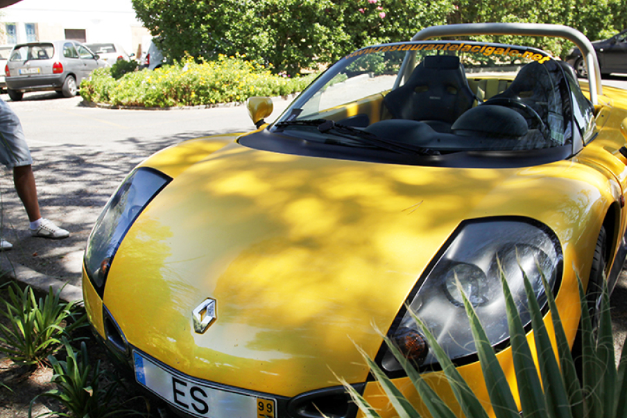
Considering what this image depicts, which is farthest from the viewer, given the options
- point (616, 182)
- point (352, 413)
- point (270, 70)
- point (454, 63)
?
point (270, 70)

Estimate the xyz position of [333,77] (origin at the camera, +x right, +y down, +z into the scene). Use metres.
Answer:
(0.12, -0.78, 3.57)

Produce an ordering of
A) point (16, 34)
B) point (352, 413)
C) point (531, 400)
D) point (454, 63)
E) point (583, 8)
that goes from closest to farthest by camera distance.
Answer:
1. point (531, 400)
2. point (352, 413)
3. point (454, 63)
4. point (583, 8)
5. point (16, 34)

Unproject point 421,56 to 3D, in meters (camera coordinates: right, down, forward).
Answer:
(0.64, -0.90, 3.57)

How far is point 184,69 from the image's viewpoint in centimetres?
1278

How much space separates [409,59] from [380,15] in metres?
12.6

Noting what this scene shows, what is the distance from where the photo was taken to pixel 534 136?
2775 mm

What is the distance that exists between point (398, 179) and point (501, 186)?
1.31 ft

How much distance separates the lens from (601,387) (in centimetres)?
115

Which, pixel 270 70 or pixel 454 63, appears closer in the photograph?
pixel 454 63

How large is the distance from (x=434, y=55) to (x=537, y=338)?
8.57 feet

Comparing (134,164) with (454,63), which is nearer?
(454,63)

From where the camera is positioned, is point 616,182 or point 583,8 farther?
point 583,8

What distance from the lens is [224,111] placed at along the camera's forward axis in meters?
11.7

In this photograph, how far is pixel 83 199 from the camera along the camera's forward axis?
531 centimetres

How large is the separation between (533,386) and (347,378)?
0.65 m

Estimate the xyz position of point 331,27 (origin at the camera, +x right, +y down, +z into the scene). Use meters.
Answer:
(0.45, -4.60, 15.37)

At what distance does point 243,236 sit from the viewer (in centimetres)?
215

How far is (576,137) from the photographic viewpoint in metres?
2.88

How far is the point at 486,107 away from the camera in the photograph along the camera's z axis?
9.75ft

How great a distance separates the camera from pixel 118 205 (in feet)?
8.63

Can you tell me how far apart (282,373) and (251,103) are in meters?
2.25

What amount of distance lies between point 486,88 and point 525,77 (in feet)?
1.51
